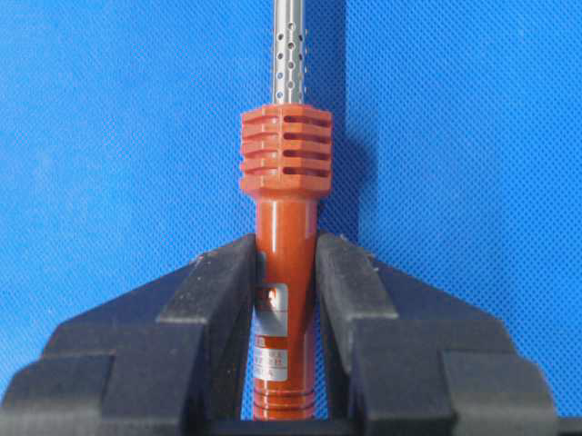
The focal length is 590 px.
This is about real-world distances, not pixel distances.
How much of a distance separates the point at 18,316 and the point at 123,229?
0.137 ft

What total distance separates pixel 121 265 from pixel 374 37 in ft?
0.321

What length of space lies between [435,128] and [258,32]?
5.7 centimetres

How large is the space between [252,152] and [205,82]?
0.032 meters

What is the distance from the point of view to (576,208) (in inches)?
6.09

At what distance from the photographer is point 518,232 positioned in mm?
155

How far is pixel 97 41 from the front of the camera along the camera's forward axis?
0.585 ft

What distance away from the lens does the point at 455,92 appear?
0.161 meters

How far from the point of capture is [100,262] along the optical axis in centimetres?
17.4

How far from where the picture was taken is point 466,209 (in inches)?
6.22

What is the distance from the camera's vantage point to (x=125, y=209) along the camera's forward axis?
0.570 ft

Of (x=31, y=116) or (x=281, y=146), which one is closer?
(x=281, y=146)

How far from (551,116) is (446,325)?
3.76 inches

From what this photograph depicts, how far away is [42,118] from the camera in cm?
18.0

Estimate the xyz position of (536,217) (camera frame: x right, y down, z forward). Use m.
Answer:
(0.065, -0.002, 0.155)

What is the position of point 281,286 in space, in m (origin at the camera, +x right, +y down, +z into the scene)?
(-0.002, 0.016, 0.153)

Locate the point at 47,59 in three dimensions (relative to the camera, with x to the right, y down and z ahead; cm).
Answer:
(-7.3, -5.1, 18.1)

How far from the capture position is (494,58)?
159 mm

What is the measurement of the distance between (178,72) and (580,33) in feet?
0.366
